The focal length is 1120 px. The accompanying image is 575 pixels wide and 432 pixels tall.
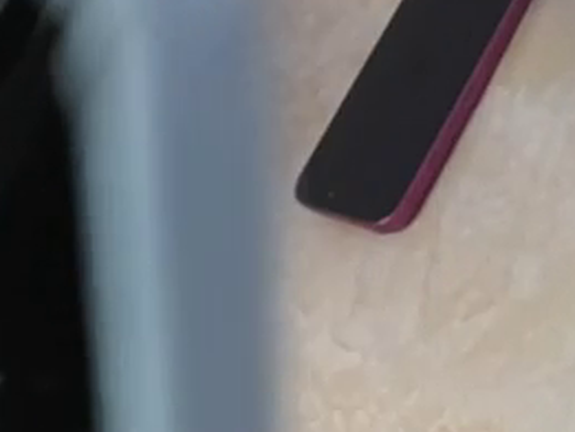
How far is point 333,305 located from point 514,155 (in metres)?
0.092

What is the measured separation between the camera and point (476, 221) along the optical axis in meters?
0.400

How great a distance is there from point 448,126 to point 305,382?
111mm

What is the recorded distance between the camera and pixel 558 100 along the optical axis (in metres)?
0.398

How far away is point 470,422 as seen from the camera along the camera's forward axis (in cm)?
35.5

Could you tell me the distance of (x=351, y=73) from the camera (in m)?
0.509

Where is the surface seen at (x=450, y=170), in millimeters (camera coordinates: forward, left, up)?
(424, -61, 17)

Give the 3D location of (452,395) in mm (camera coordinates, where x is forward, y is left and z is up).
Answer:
(367, -54, -59)

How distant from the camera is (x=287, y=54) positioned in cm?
56.4

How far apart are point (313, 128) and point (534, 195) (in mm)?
151

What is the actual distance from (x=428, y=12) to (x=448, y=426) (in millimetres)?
188

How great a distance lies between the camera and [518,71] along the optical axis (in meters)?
0.422

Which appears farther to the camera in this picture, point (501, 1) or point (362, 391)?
point (501, 1)

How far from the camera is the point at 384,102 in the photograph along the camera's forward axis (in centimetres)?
46.0

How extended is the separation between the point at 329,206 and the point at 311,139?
6.4 centimetres

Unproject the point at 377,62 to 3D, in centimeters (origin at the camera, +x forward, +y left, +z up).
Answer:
(47.9, -3.9, 6.5)

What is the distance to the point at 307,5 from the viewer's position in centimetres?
57.5

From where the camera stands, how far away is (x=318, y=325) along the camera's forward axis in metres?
0.438

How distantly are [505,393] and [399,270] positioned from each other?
8.1 centimetres
